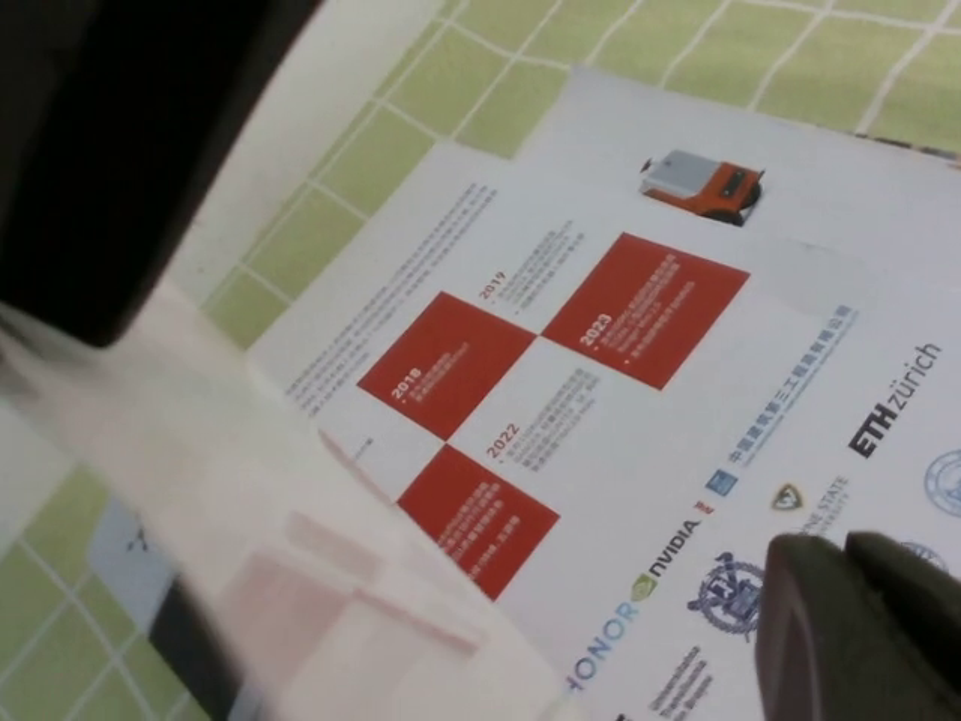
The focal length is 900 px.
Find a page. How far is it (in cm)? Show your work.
Pixel: (605, 391)
Edge pixels: (469, 572), (814, 247)
Span in the image = √((814 - 469)² + (572 - 247)²) = 474 px
True span ≈ 13.9 cm
Distance = focal length · true span / span in the image = 900 · 13.9 / 474 = 26.4 cm
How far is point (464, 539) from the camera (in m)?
0.271
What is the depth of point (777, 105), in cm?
32.5
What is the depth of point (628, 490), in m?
0.252
